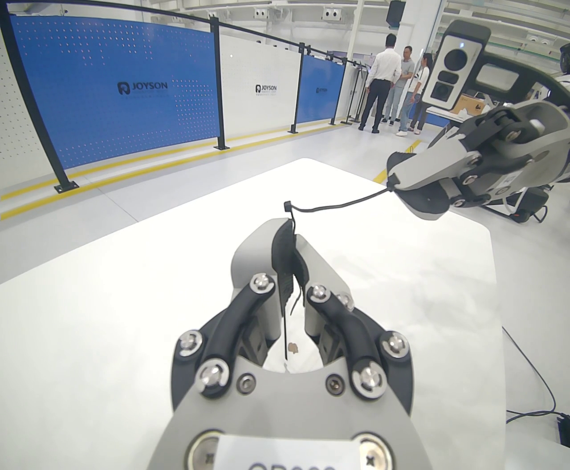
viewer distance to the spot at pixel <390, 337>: 7.5 centimetres.
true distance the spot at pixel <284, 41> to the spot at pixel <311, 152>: 140.4 centimetres.
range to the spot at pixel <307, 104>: 341.8 centimetres.
